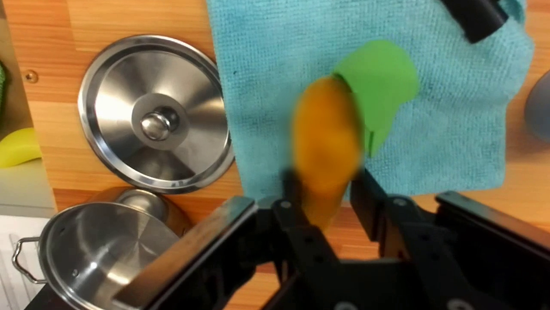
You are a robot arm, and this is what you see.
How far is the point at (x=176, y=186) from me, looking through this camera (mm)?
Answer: 208
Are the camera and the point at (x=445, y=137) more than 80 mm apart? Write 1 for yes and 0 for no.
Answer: 1
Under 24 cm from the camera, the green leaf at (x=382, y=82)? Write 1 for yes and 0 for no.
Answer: 1
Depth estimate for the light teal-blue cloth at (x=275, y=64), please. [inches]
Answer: 6.7
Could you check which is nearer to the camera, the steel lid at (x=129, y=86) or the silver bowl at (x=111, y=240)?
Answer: steel lid
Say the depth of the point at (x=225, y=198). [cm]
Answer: 21.2
